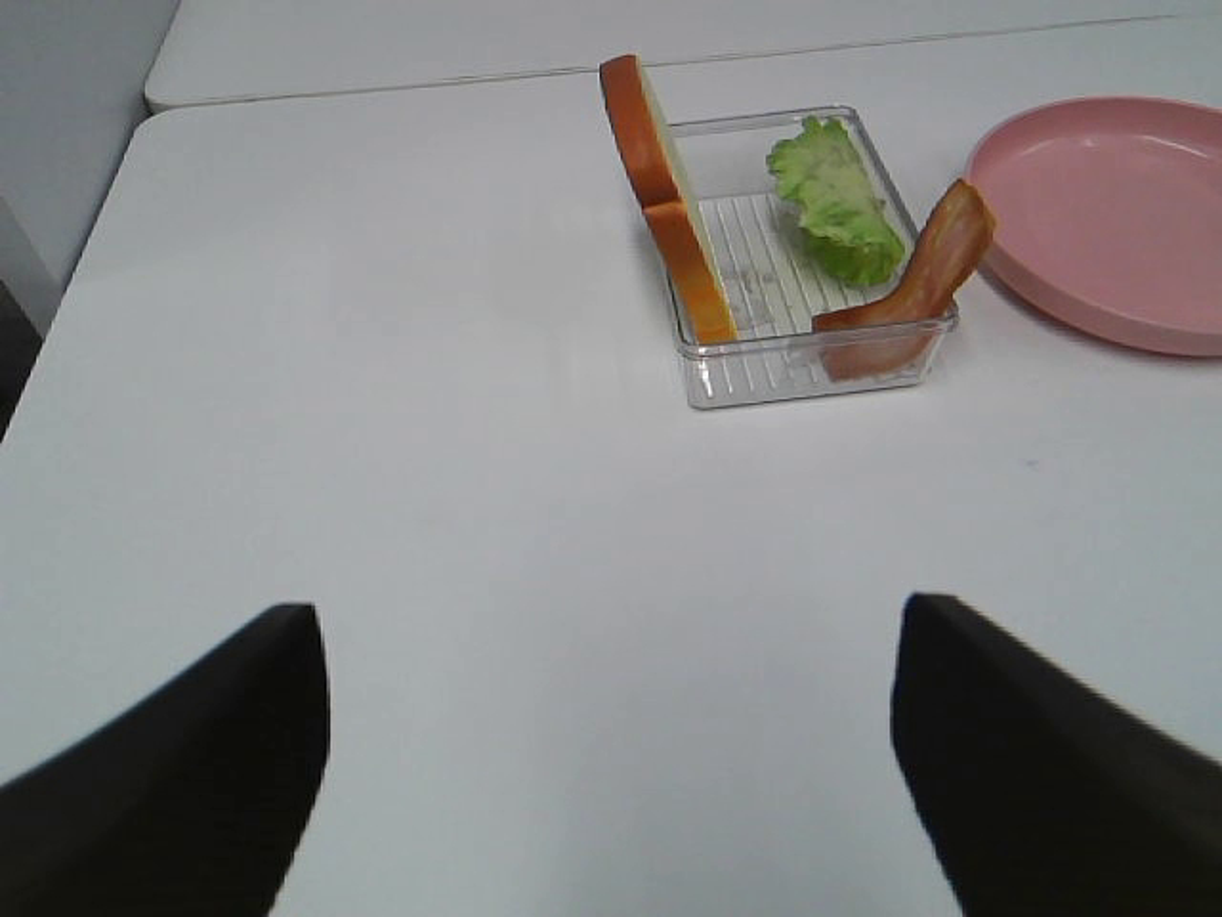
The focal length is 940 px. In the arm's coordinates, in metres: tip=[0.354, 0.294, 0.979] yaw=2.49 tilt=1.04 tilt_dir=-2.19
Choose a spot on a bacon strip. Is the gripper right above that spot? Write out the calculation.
Bacon strip: pixel (917, 287)
Where the gripper would land: below the picture
Error right in the picture: about 0.149 m
Error up in the picture: about 0.293 m
Picture right, in the arm's axes = (cos(yaw), sin(yaw)) = (cos(2.49), sin(2.49)) = (-0.795, 0.606)
Picture up, in the arm's axes = (-sin(yaw), cos(yaw)) = (-0.606, -0.795)
Move = error right * picture right + error up * picture up = 0.149 * (-0.795, 0.606) + 0.293 * (-0.606, -0.795) = (-0.296, -0.143) m
Goal = tip + move = (0.354, 0.294) + (-0.296, -0.143) = (0.058, 0.151) m
Distance to move = sqrt((-0.296)^2 + (-0.143)^2) = 0.329 m
Lined up (within 0.02 m)? 0.329 >= 0.02, so no
